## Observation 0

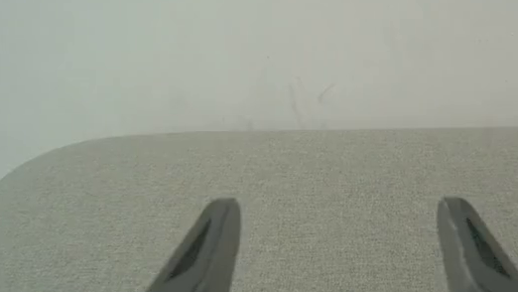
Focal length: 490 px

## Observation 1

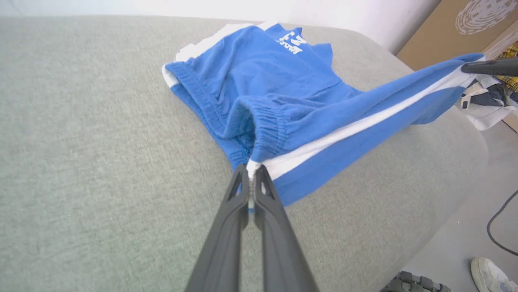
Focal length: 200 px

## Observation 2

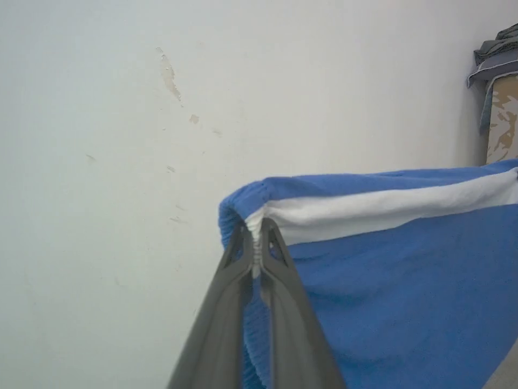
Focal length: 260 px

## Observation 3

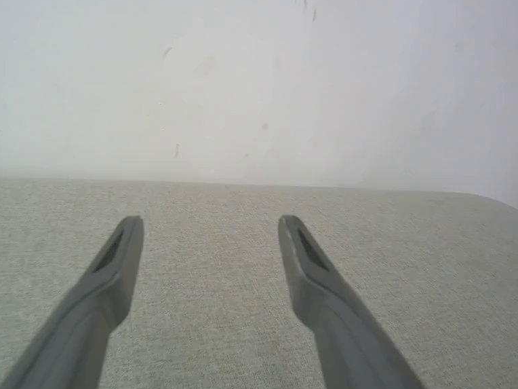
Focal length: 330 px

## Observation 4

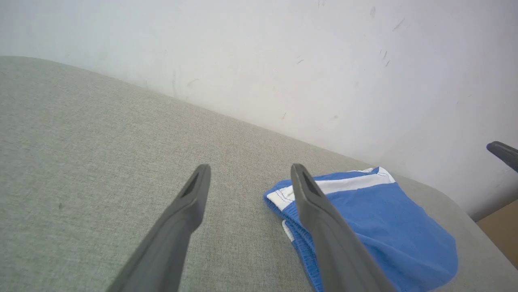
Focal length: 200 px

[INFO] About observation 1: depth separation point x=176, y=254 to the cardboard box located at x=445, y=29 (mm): 621
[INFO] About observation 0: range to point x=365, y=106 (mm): 570
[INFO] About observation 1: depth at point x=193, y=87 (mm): 210
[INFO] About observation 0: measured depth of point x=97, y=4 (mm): 597
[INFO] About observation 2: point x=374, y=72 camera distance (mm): 664
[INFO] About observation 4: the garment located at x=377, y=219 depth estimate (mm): 250
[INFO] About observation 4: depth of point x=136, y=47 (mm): 390
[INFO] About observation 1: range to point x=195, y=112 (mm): 207
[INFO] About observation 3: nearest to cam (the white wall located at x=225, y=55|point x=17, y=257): point x=17, y=257
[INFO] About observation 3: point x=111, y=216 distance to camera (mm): 280
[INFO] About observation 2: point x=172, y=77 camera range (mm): 473
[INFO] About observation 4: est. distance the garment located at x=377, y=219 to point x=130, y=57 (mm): 527
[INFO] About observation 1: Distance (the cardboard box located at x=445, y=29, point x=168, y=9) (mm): 1042
